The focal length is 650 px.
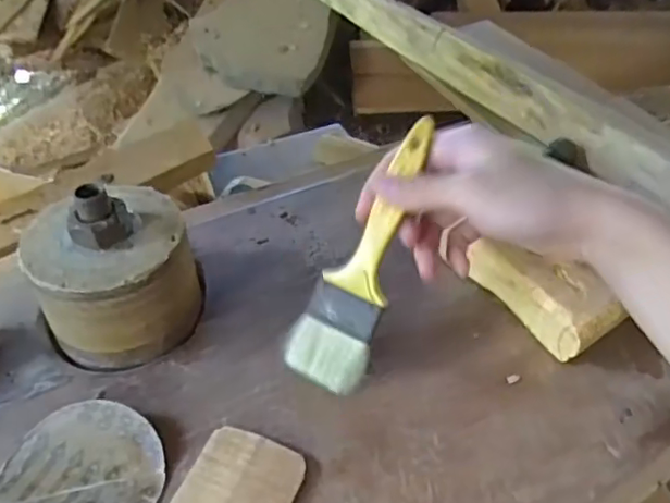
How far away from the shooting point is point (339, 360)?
0.42 meters

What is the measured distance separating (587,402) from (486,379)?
0.07m

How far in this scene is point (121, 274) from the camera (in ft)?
1.31

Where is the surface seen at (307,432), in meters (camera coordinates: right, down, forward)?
(-0.017, 0.112, 0.402)

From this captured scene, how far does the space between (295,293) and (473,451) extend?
6.75 inches

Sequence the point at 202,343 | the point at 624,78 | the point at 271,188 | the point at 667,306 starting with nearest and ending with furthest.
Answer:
the point at 667,306 < the point at 202,343 < the point at 271,188 < the point at 624,78

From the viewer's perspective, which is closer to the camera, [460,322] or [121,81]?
[460,322]

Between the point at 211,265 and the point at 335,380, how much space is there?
0.14 m

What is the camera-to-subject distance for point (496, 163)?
35.5 cm

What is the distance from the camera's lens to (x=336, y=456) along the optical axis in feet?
1.28

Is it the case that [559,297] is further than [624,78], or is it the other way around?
[624,78]

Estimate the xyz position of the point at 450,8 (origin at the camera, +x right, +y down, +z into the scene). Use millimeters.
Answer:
(410, -861, 2273)

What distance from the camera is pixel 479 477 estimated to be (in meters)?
0.38

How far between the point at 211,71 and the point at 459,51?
1141mm

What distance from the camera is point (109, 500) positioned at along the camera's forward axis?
0.37 m

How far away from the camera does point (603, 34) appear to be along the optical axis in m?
2.35

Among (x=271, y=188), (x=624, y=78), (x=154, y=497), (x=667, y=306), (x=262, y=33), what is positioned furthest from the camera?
(x=624, y=78)

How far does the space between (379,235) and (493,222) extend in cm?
7.9

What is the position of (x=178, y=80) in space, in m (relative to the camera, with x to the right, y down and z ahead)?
(-0.397, -0.437, 1.677)

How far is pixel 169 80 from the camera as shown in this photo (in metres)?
1.68

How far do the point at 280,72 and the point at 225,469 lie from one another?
1440 mm

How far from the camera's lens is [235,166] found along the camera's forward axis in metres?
0.77

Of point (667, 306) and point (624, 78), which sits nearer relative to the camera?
point (667, 306)
